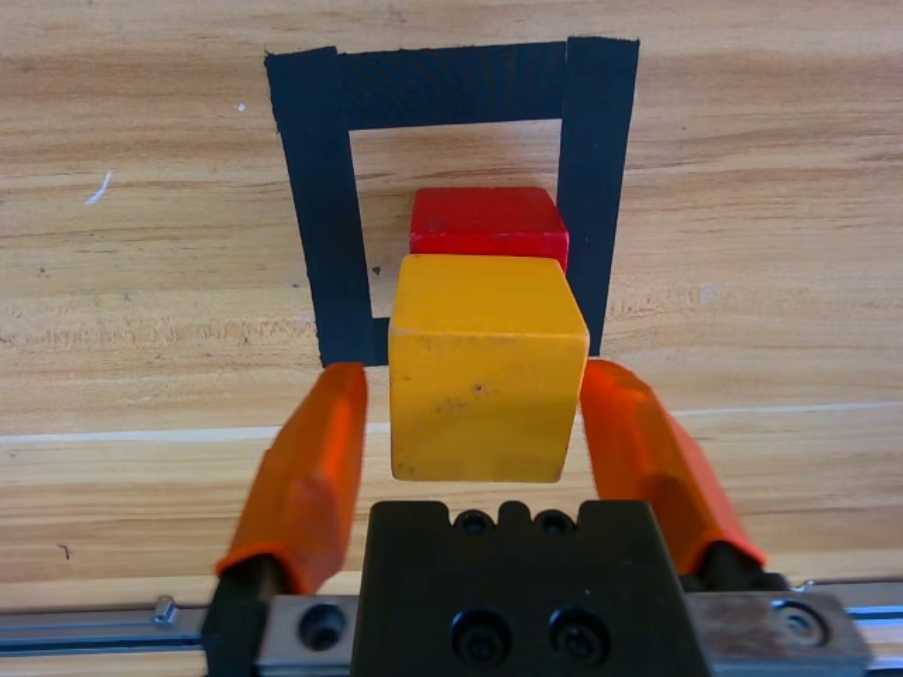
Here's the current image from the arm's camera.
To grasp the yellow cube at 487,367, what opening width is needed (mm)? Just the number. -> 38
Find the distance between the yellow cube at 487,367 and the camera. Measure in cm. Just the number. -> 10.9
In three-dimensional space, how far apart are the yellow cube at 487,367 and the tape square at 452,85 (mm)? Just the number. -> 90
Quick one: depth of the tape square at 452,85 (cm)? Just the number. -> 15.4
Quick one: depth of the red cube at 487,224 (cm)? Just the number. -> 13.9
